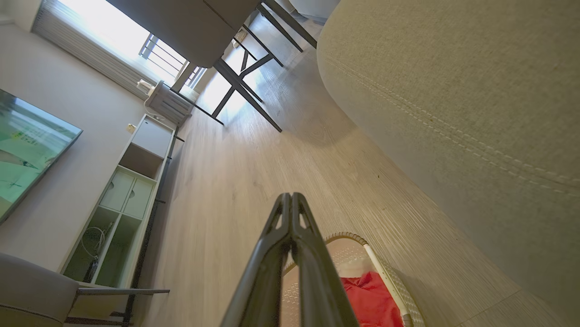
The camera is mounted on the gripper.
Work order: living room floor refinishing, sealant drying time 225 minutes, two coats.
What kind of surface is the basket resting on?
It is resting on a light brown wood-look floor.
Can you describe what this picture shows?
A tilted view of a room shows a gripper's dark jaws over a basket with red cloth in it, with a beige upholstered piece of furniture on the right, and a table, chairs and an open-shelved cabinet beyond.
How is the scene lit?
Bright daylight comes in through a window at the upper left.
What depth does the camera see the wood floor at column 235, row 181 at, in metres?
1.20
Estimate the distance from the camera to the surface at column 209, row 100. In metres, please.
2.66
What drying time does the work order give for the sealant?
The work order gives a drying time of 225 minutes.
